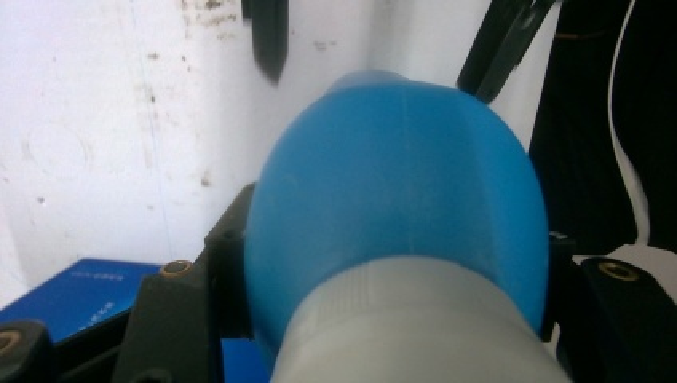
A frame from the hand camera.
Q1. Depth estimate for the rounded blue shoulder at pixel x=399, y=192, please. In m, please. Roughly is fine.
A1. 0.07 m

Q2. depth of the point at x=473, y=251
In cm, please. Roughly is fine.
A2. 7 cm

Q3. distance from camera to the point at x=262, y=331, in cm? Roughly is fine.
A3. 7 cm

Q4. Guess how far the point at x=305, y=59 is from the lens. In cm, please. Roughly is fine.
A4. 25 cm

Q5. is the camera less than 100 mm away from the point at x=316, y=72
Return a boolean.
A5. false

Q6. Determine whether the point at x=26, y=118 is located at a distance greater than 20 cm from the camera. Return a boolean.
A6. true

